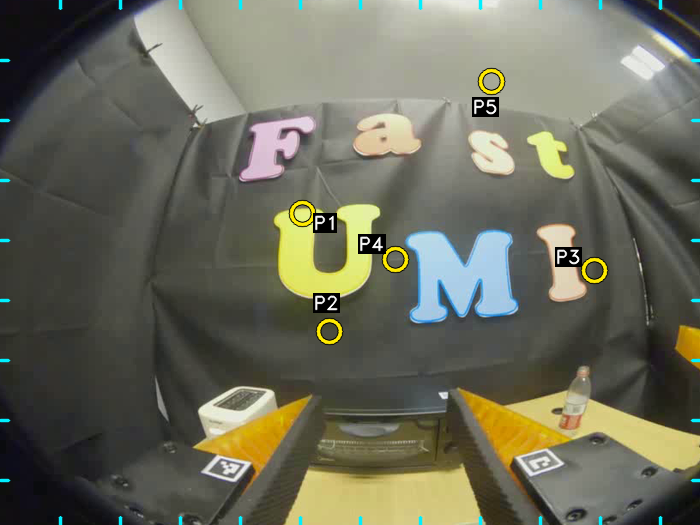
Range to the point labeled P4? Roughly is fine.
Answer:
856mm
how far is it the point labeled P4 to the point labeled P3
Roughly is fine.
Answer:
813mm
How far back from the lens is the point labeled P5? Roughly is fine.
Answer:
1643mm
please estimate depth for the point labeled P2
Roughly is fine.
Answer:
823mm
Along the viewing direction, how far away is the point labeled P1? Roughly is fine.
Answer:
922mm
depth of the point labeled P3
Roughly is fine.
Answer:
757mm
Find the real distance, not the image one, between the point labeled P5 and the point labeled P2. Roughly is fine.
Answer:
2528mm
